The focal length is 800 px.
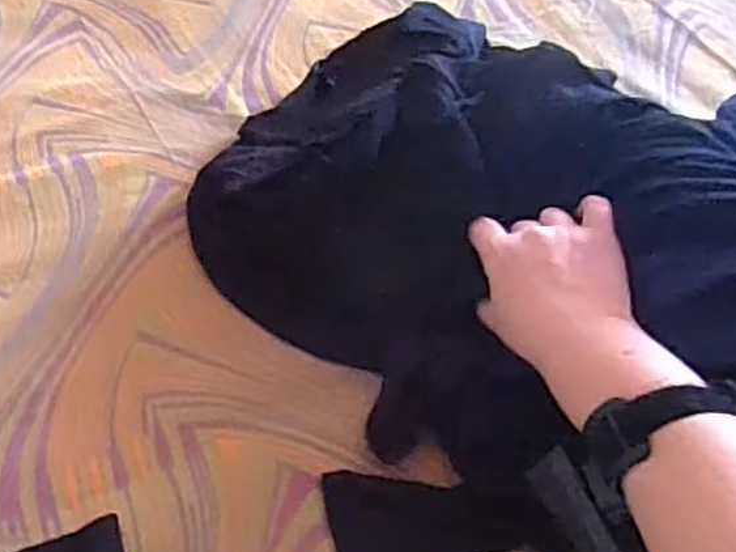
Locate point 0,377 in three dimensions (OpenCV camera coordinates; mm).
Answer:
(-275, 76, 567)

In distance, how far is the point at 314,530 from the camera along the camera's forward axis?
551 millimetres

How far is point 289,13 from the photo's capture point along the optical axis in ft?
2.83

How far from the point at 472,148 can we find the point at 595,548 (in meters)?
0.28

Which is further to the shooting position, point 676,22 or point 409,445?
point 676,22

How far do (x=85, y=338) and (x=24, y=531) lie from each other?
0.15 m

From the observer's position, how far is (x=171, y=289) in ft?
2.08

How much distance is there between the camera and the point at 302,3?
0.88 meters

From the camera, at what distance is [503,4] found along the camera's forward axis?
2.958ft

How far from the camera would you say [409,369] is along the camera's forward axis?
58.7cm

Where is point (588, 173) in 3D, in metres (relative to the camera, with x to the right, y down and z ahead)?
(0.145, -0.072, 0.569)

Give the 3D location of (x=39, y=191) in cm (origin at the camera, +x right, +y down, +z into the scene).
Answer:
(-29.3, -7.5, 67.1)

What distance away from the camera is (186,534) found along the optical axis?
20.89 inches

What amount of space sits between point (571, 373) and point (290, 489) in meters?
0.21

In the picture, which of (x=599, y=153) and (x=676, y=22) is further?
(x=676, y=22)

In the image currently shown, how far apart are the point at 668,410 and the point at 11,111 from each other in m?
0.61

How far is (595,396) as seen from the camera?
0.45 metres

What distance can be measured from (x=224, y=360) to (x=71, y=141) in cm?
27.1

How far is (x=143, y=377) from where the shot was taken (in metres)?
0.59

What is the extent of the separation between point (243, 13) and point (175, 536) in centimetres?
56.6
